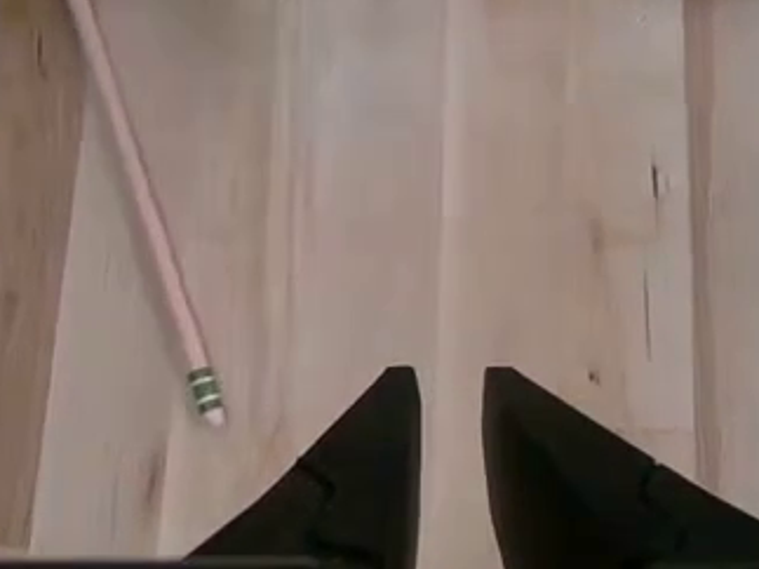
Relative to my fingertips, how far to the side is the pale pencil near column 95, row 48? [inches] left: 4.8
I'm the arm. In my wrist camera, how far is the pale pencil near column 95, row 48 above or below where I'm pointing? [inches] up: 1.2
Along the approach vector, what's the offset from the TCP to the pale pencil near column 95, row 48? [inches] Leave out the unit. 8.2
